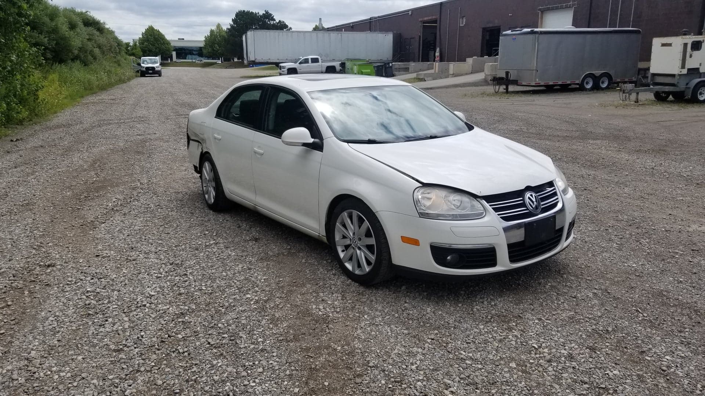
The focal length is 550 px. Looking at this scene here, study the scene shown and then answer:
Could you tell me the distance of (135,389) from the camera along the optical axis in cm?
312

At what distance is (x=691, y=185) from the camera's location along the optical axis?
7773mm

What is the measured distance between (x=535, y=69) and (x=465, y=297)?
23207 mm

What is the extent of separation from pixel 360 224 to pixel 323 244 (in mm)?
1155

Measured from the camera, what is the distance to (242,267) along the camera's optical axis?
192 inches

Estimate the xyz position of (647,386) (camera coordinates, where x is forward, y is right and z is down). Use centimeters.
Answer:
(307, 163, 104)

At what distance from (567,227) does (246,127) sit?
321 centimetres

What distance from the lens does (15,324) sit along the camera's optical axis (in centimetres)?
388

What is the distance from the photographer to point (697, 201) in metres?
6.92

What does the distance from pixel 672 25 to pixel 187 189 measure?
28909 millimetres

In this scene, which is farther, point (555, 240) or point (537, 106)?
point (537, 106)

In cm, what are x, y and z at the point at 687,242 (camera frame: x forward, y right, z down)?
(539, 325, 43)

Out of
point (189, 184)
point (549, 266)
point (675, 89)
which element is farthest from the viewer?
point (675, 89)

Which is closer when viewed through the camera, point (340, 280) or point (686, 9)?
point (340, 280)

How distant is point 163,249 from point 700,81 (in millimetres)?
19807

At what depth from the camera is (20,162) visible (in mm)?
9758

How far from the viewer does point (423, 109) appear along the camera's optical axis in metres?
5.45

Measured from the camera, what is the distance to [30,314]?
4035mm

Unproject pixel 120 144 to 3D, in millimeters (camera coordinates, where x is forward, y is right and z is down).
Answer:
(11539, -4822, -1119)

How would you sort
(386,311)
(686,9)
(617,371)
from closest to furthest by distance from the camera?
1. (617,371)
2. (386,311)
3. (686,9)

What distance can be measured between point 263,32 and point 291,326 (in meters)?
45.7

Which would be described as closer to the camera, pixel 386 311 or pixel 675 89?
pixel 386 311

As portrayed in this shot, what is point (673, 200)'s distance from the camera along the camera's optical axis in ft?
22.8
